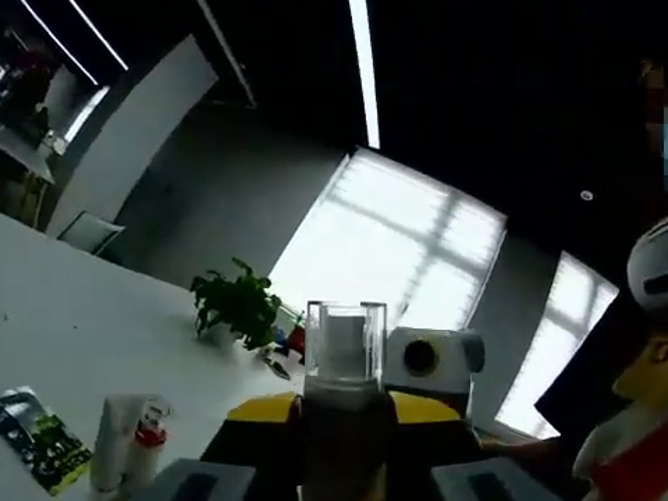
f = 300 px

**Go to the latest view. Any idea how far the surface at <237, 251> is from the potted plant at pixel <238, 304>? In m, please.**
About 1.91 m

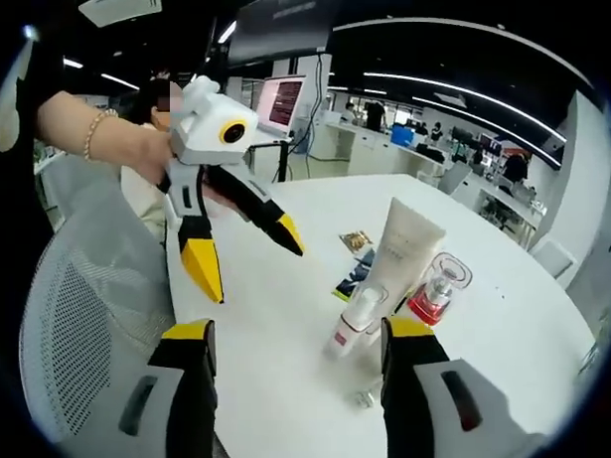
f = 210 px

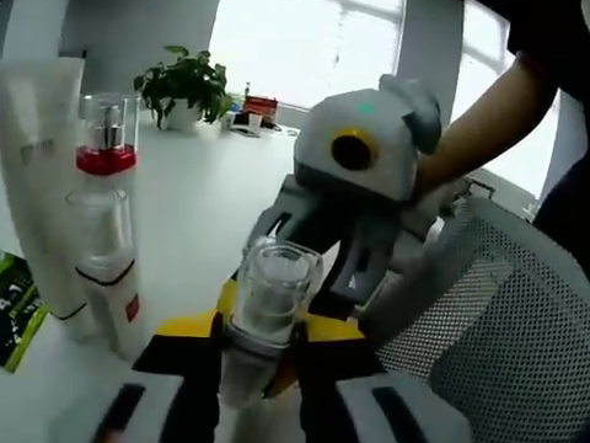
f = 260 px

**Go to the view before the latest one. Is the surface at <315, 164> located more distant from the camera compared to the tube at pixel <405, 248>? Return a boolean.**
True

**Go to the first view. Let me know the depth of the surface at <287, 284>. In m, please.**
About 2.72 m

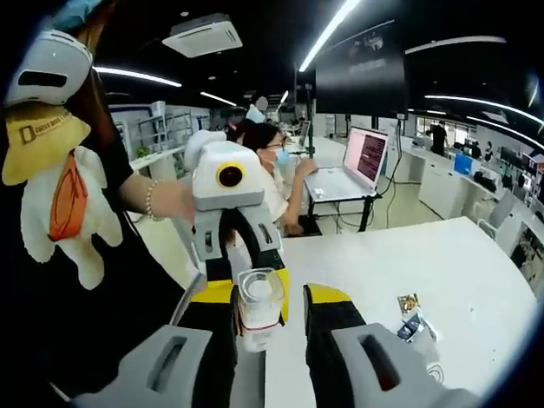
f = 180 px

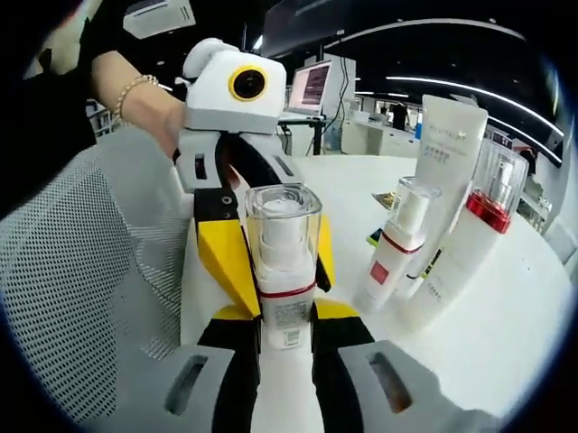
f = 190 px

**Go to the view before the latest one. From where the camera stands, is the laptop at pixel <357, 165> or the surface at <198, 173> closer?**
The surface at <198, 173>

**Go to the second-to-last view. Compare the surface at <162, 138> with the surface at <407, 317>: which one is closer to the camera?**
The surface at <407, 317>

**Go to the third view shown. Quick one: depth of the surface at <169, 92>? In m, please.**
About 0.75 m

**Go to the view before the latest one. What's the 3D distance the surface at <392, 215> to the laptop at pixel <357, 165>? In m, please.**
About 1.84 m

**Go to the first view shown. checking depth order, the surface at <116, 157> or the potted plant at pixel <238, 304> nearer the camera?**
The potted plant at pixel <238, 304>

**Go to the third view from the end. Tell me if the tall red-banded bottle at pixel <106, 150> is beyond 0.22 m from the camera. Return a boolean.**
False

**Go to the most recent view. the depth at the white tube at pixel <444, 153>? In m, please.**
About 0.10 m

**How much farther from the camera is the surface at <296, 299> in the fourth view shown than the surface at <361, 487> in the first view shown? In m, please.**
0.32 m

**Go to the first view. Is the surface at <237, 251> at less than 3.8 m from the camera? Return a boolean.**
True

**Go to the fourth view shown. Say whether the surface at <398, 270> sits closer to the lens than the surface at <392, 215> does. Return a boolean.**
True

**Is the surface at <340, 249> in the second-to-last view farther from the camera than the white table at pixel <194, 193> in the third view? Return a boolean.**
True

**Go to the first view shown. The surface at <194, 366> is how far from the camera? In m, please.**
About 0.75 m

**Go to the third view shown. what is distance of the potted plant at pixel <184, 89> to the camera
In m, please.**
About 0.75 m

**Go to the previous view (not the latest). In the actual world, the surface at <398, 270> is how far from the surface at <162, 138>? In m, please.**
About 5.96 m

